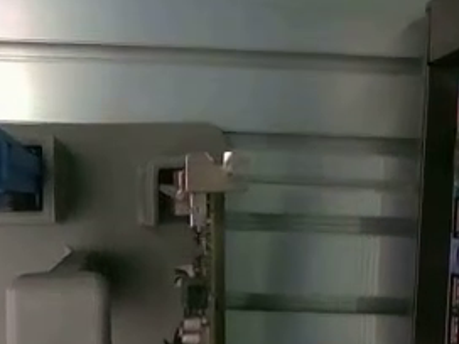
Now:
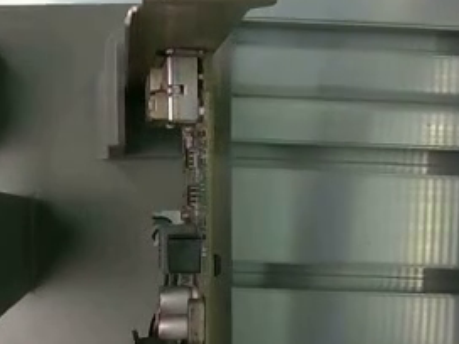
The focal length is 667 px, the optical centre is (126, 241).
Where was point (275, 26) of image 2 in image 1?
[256, 134]
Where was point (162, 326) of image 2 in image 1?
[184, 338]
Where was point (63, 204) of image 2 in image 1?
[113, 255]
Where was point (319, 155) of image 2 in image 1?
[284, 221]
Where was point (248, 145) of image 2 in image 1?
[237, 214]
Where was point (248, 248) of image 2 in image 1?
[237, 283]
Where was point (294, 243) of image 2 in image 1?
[268, 280]
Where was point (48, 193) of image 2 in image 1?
[103, 247]
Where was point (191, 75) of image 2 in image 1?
[201, 200]
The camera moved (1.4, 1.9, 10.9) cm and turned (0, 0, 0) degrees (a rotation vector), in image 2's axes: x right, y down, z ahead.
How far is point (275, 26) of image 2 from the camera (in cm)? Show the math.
Same point in image 1: (256, 134)
Lens distortion: small
Without the rotation = (256, 134) rotated by (0, 0, 0) degrees = (256, 134)
Disparity in y = 134 − 26 = 108 px
Pixels from centre = 134 − 241 = -107 px
Depth = (focal length × move down − pixels from centre × move ahead) / disparity = (667 × 1.9 − (-107) × 10.9) / 108 = (1267.3 − (-1166.3)) / 108 = 2433.6 / 108 = 22.5 cm
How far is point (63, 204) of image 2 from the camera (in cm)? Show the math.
Same point in image 1: (113, 255)
Lens distortion: small
Without the rotation = (113, 255) rotated by (0, 0, 0) degrees = (113, 255)
Disparity in y = 255 − 204 = 51 px
Pixels from centre = 255 − 241 = 14 px
Depth = (focal length × move down − pixels from centre × move ahead) / disparity = (667 × 1.9 − 14 × 10.9) / 51 = (1267.3 − 152.6) / 51 = 1114.7 / 51 = 21.9 cm
